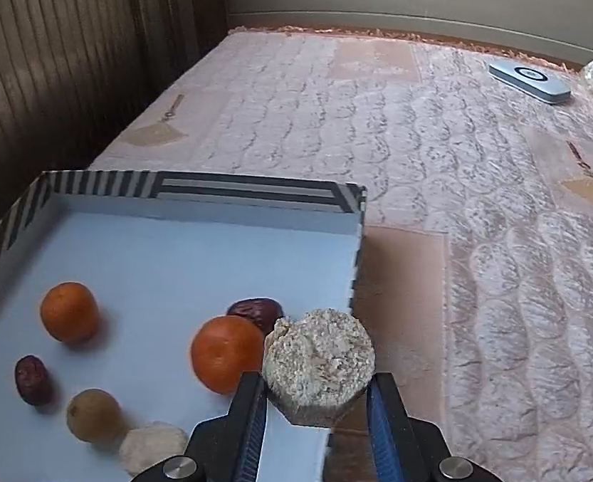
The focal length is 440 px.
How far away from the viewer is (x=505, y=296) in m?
0.225

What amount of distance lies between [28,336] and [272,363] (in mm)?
177

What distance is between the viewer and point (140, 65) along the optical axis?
23.93 inches

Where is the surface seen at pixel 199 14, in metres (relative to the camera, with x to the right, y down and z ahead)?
(-0.172, -0.403, 0.692)

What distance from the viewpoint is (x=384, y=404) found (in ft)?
0.327

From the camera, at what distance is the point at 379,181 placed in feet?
1.001

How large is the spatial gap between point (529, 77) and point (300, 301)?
1.348 feet

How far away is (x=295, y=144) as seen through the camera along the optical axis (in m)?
0.348

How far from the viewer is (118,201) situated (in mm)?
278

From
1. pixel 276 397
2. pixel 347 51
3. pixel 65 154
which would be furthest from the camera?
pixel 347 51

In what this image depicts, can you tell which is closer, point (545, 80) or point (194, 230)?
point (194, 230)

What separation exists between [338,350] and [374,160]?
0.234 m

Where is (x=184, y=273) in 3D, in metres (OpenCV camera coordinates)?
(-0.064, 0.018, 0.244)

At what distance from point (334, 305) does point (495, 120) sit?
0.916ft

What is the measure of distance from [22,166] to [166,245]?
0.266 meters

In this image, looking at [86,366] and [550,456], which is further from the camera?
[86,366]

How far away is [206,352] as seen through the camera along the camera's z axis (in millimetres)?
173

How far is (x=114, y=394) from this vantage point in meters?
0.188

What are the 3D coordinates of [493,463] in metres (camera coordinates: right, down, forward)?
(0.084, 0.093, 0.156)

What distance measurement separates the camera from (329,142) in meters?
0.349

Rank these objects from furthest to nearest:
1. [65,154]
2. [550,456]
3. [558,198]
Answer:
[65,154], [558,198], [550,456]

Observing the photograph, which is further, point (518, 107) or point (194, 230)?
point (518, 107)

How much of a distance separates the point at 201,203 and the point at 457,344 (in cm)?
17.0
